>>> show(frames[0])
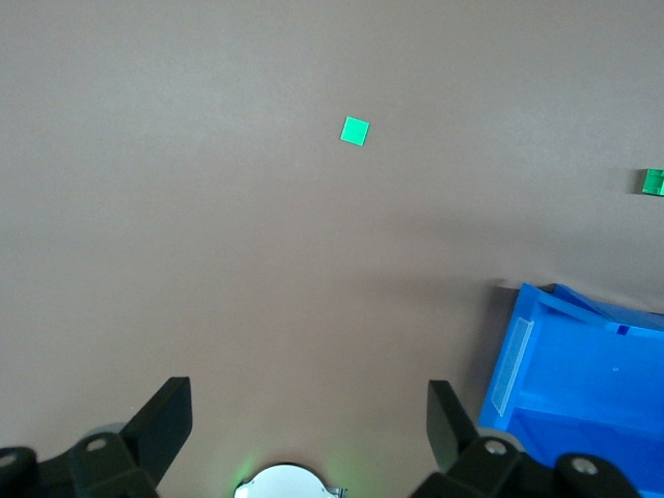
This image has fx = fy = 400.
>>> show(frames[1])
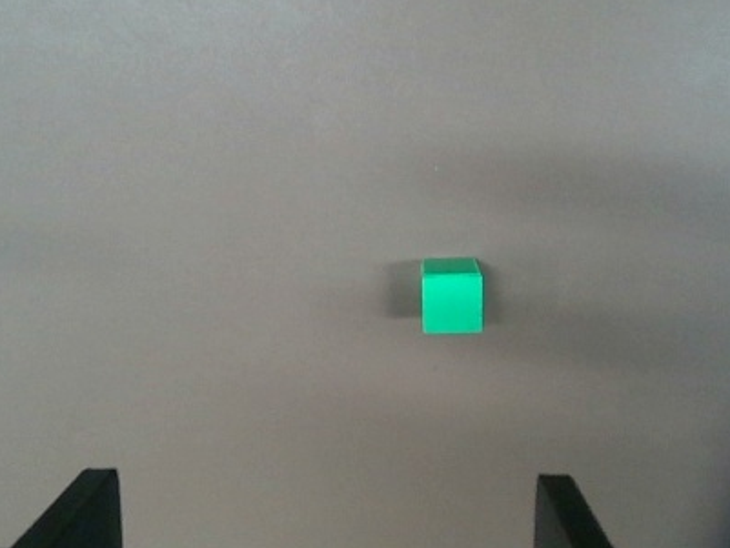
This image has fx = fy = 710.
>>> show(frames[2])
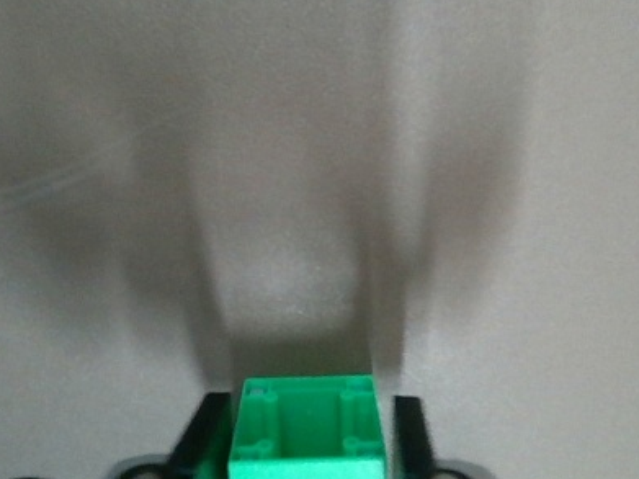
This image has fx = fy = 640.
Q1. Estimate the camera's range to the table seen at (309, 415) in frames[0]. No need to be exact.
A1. about 67 cm

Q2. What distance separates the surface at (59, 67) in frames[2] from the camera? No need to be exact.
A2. about 15 cm

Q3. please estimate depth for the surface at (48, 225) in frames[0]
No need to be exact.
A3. about 61 cm

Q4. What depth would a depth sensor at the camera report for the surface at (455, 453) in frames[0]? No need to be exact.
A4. about 12 cm

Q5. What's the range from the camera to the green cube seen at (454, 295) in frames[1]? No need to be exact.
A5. about 40 cm

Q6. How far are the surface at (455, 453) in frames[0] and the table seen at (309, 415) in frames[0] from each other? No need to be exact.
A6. about 60 cm

